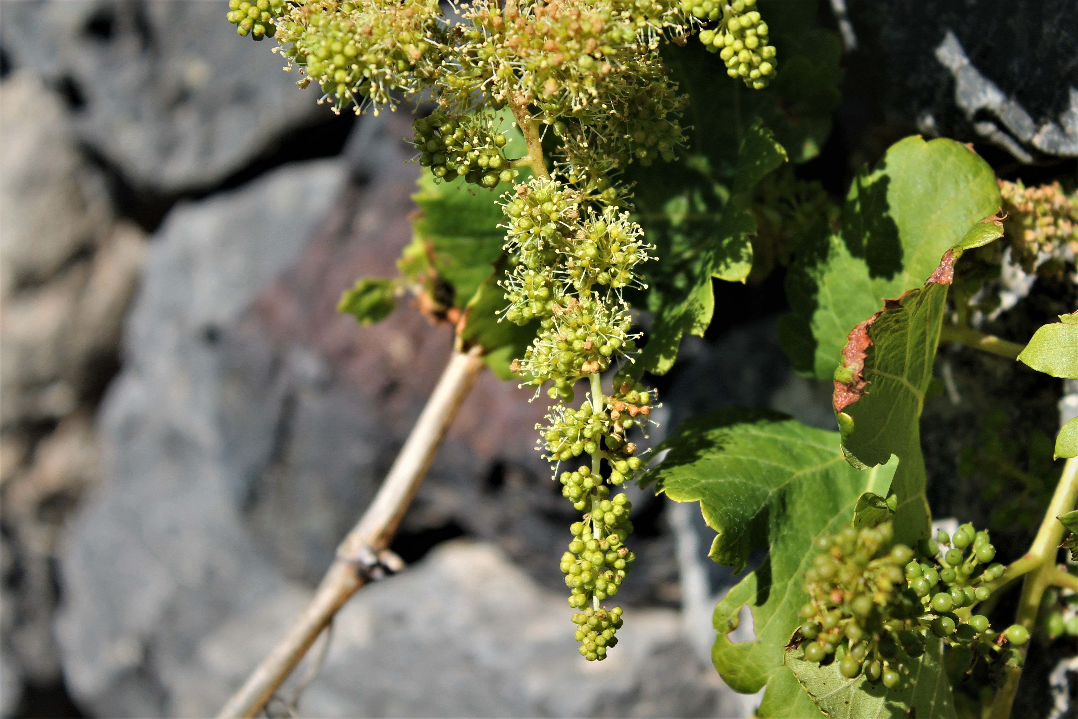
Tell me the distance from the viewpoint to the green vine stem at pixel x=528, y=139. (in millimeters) 208 millimetres
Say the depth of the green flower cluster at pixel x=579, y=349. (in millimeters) 199 millimetres
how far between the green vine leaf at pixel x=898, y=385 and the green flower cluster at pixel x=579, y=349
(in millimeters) 69 millimetres
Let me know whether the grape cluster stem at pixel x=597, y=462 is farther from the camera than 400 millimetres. no
